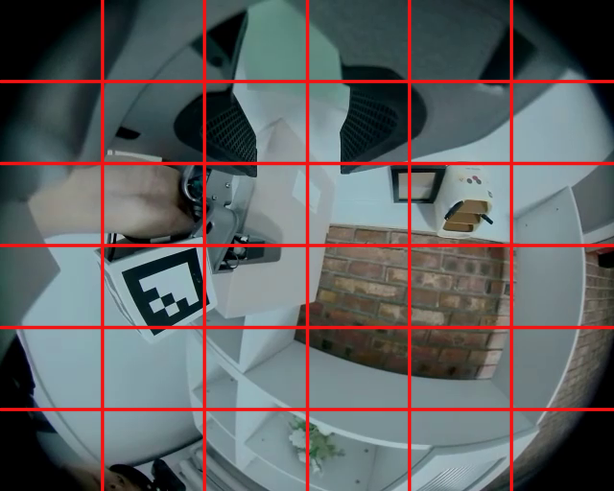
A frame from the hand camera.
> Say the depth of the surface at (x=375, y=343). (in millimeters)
392 millimeters from the camera.
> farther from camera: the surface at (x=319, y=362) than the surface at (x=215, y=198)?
yes
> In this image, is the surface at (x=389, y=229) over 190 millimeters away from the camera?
yes
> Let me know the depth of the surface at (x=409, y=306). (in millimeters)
About 375 millimeters from the camera.
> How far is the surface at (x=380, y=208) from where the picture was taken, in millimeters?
It's roughly 404 millimeters from the lens.
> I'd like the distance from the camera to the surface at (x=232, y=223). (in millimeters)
121 millimeters, roughly.
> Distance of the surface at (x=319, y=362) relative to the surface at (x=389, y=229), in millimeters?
About 471 millimeters apart.
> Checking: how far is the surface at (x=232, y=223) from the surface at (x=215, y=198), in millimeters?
Around 33 millimeters.
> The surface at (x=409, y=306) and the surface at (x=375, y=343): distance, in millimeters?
Looks like 163 millimeters.
